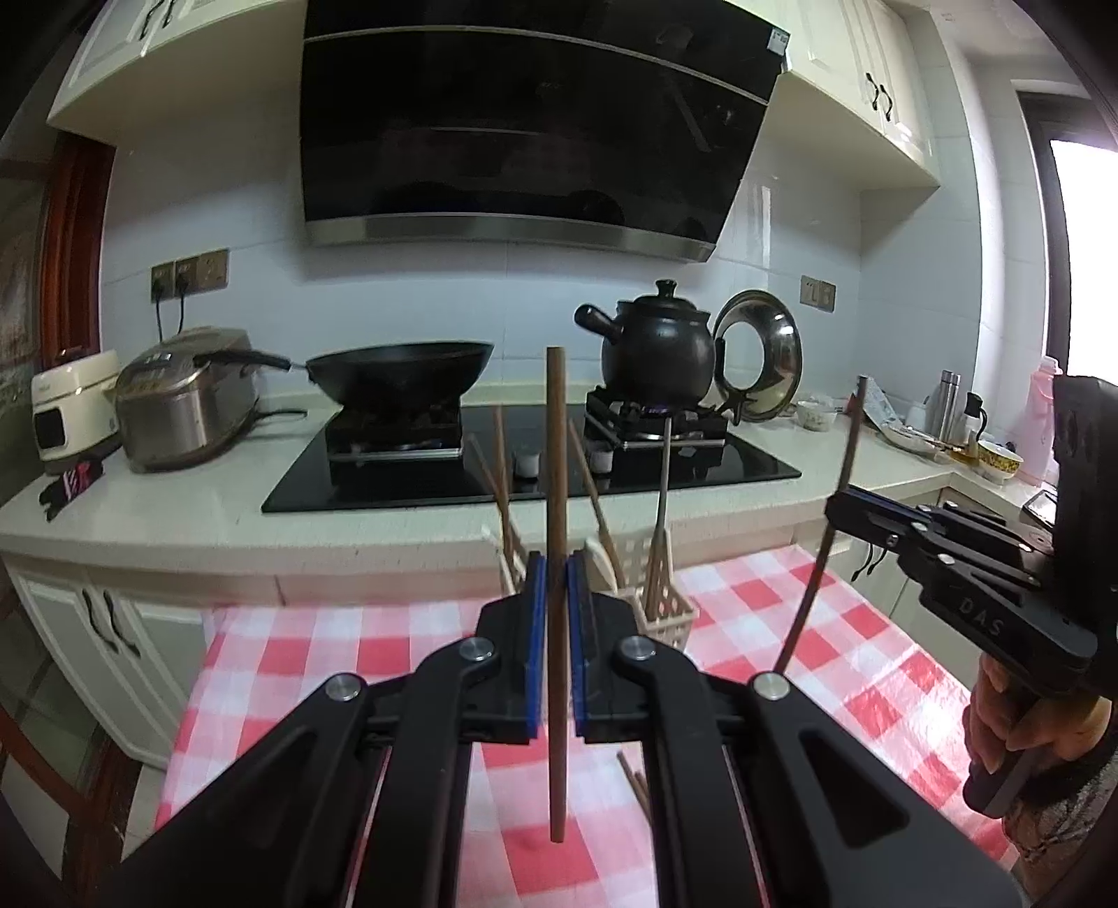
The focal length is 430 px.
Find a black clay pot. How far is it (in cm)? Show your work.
Location: (657, 348)
Endpoints: (636, 299), (670, 406)
Apparent size = sqrt((670 - 636)^2 + (406 - 299)^2) = 112 px
Real size: about 19.3 cm
Depth = focal length * real size / apparent size = 430 * 19.3 / 112 = 74.1 cm
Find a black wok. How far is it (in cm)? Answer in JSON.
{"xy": [402, 379], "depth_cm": 54.9}
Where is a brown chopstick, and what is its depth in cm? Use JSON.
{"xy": [607, 547], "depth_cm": 35.4}
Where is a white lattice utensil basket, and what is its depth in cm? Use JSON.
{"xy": [677, 612], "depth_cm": 34.0}
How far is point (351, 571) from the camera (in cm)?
41.1
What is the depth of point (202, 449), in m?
0.546
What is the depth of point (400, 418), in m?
0.621
